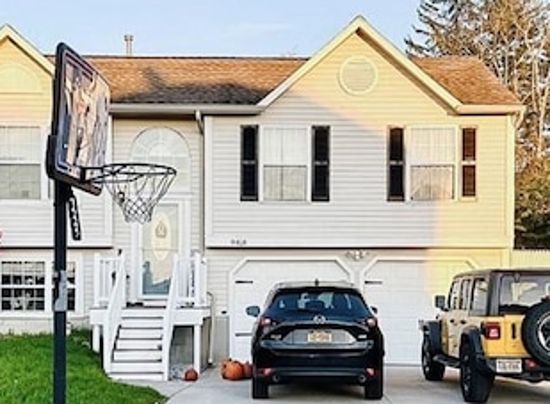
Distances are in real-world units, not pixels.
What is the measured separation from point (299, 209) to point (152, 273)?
3.50 metres

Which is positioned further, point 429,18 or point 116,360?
point 429,18

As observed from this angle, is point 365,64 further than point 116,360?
Yes

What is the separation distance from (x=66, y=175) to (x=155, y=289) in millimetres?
13349

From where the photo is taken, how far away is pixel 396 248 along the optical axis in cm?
1792

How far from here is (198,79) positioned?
20.0 meters

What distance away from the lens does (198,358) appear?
15.4 metres

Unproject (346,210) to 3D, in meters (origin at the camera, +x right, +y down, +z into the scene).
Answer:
(1.48, 0.19, 17.98)

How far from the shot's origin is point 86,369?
46.3 feet

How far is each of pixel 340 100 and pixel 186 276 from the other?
4.90 metres

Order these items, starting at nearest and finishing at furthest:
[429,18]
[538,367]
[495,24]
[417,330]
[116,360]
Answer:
[538,367]
[116,360]
[417,330]
[495,24]
[429,18]

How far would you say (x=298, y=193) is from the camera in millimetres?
18007

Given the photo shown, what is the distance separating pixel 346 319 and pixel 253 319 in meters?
6.07

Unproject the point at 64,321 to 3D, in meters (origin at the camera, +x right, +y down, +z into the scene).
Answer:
(-1.33, 0.75, 5.39)

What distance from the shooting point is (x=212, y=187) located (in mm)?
17912

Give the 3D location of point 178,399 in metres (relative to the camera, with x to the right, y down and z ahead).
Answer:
(-1.38, 2.83, 12.15)

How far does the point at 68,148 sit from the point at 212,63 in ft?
53.3

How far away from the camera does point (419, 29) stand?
50.3 m

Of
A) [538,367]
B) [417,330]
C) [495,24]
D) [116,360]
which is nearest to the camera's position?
[538,367]

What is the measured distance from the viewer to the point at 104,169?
5.94 meters

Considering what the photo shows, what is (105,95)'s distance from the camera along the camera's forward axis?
6353mm

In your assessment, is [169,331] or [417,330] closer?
[169,331]

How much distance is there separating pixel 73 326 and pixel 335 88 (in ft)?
24.7
